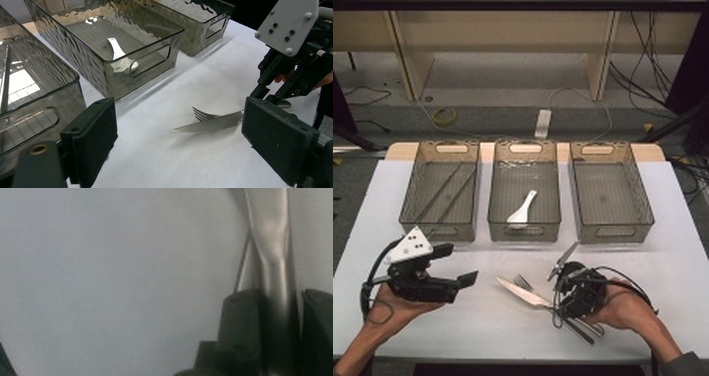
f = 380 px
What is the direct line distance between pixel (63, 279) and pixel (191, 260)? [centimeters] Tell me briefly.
Straight line: 4 centimetres.
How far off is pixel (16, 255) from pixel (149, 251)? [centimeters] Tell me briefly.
Estimated: 5 centimetres.
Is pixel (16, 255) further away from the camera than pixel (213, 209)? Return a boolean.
True
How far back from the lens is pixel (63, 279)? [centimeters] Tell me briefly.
13 centimetres from the camera.
